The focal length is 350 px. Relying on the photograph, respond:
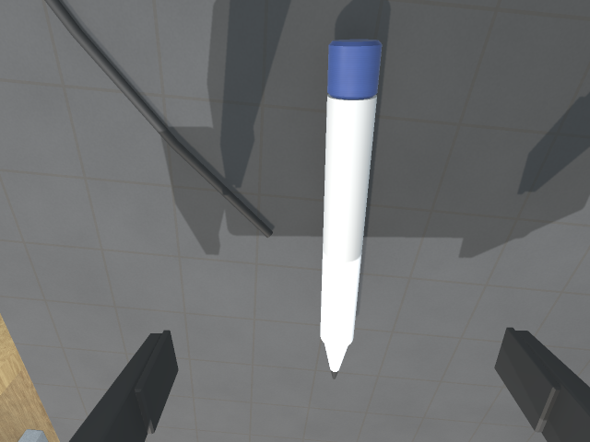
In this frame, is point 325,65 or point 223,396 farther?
point 223,396

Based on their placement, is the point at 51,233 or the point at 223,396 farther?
the point at 223,396

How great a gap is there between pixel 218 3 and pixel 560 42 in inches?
3.89

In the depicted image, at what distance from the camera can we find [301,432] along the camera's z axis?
206mm

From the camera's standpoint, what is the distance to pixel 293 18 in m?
0.100

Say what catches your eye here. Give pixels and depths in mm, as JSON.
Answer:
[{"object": "marker", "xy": [346, 185], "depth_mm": 110}]

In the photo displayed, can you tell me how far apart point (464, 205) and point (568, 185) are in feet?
0.115

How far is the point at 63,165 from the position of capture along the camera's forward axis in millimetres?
126

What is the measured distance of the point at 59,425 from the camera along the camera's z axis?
212 mm

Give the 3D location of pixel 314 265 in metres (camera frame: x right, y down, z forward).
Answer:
(0.008, 0.018, 0.144)

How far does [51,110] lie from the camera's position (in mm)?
116

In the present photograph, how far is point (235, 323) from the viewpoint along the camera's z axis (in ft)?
0.534

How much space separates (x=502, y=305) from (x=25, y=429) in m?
2.542

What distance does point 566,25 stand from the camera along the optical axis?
9.8cm

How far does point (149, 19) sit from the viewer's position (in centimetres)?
10.2

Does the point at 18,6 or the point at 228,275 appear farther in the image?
the point at 228,275

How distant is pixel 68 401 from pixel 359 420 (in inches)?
6.55

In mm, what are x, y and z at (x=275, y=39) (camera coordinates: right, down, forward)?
(-6, -54, 103)
